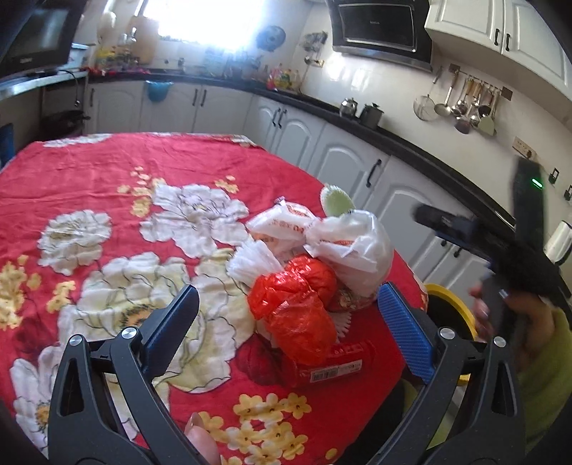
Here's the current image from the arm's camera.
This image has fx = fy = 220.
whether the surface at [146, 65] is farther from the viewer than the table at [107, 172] Yes
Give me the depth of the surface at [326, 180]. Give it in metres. That's 1.053 m.
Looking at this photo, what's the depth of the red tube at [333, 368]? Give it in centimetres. Somewhere near 15.8 cm.
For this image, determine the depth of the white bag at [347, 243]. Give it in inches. 7.3 in or so.
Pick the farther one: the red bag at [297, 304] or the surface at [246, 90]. The surface at [246, 90] lies farther out.
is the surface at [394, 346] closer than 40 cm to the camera Yes
